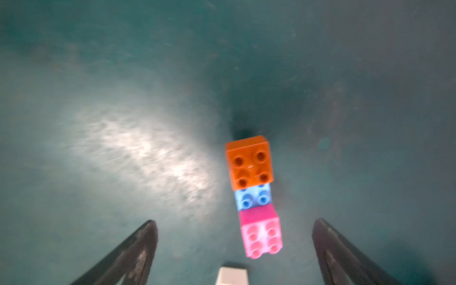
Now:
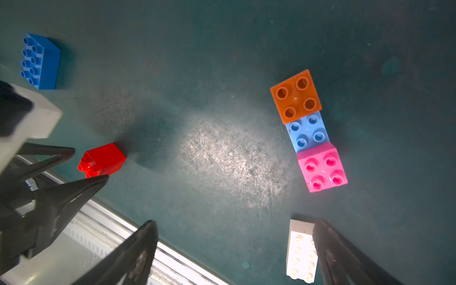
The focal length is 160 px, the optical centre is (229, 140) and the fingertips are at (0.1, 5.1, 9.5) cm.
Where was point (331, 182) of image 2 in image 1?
[268, 249]
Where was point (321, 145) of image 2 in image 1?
[264, 207]
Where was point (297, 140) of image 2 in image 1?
[242, 200]
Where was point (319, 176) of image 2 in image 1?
[259, 242]
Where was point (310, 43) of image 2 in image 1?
[269, 104]
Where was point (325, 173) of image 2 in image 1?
[264, 241]
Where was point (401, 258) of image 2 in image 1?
out of view
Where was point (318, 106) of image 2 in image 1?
[270, 179]
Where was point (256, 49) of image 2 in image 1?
[214, 91]
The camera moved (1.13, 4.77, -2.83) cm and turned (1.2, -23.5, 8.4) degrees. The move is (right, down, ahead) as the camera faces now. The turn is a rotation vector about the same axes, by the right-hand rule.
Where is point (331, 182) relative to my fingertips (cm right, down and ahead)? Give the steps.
Same point in image 1: (268, 249)
Lens distortion: small
Corrected for the turn = (268, 249) rotated by (-1.2, 23.5, -8.4) degrees = (374, 268)
Shift in y = 268 - 182 = 86 px
Pixels from centre = 268 - 140 = 128 px
Depth = (focal length · move down - pixels from centre · move ahead) / shift = (160 · 4.77 - 128 · (-2.83)) / 86 = (763.2 - (-362.24)) / 86 = 1125.44 / 86 = 13.1 cm
Right of the camera ≈ 8.4 cm
Down from the camera ≈ 3.2 cm
From the fingertips = (right, down, depth) - fingertips = (8.4, 3.2, 13.1) - (0.1, 5.1, 9.5) = (8.3, -1.9, 3.6) cm
Between the fingers? no
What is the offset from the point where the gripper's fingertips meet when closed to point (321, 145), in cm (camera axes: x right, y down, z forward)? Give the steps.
Same point in image 1: (264, 207)
Lens distortion: small
Corrected for the turn = (264, 207) rotated by (-1.2, 23.5, -8.4) degrees = (358, 214)
Shift in y = 214 - 145 = 69 px
Pixels from centre = 214 - 140 = 74 px
Depth = (focal length · move down - pixels from centre · move ahead) / shift = (160 · 4.77 - 74 · (-2.83)) / 69 = (763.2 - (-209.42)) / 69 = 972.62 / 69 = 14.1 cm
Right of the camera = (x - centre x) · depth / focal length = (321 - 229) · 14.1 / 160 = 8.1 cm
Down from the camera = (y - centre y) · depth / focal length = (145 - 140) · 14.1 / 160 = 0.4 cm
From the fingertips = (right, down, depth) - fingertips = (8.1, 0.4, 14.1) - (0.1, 5.1, 9.5) = (8.0, -4.7, 4.6) cm
Between the fingers? no
